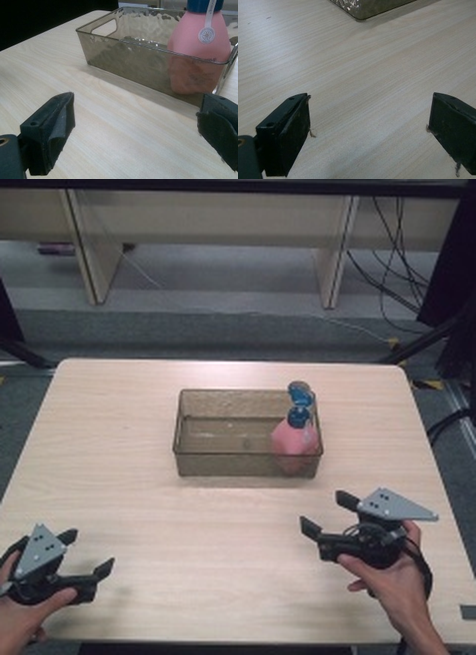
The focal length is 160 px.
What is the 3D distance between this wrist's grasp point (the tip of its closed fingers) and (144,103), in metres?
0.139

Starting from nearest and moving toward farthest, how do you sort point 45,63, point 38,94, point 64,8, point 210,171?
point 210,171
point 38,94
point 45,63
point 64,8

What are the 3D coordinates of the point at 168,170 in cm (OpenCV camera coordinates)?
(5.3, 8.6, 17.1)

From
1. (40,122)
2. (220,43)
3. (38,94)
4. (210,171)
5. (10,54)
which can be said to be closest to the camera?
(40,122)

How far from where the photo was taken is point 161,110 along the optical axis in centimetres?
23.2

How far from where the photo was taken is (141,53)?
9.09 inches

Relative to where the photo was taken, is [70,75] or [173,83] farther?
[70,75]

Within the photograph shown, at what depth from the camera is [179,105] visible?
0.234m

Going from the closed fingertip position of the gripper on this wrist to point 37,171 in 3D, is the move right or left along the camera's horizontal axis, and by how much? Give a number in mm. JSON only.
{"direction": "left", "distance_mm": 45}

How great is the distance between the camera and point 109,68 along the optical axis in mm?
307

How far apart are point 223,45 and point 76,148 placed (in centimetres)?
21.9

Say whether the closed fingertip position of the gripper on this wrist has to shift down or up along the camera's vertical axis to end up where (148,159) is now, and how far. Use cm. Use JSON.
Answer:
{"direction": "down", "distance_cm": 7.3}

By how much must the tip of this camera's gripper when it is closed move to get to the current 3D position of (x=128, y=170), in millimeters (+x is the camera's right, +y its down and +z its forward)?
(1, 82, 65)

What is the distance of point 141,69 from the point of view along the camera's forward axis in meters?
0.251

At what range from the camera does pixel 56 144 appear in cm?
7.5

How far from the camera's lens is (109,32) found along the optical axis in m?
0.475

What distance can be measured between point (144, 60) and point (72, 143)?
0.151m

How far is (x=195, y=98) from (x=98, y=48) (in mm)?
179

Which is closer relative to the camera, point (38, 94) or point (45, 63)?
point (38, 94)

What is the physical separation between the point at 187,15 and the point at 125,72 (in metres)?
0.131

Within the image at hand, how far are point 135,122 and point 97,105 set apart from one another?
69 mm

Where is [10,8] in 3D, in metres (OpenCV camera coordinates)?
(-0.532, -0.398, 0.796)

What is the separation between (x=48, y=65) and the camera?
1.237 ft

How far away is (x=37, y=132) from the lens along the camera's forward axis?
63mm

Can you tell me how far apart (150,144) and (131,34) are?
0.303 metres

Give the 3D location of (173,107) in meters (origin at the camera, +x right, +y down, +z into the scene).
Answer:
(0.078, 0.026, 0.232)

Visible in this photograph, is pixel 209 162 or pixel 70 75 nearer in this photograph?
pixel 209 162
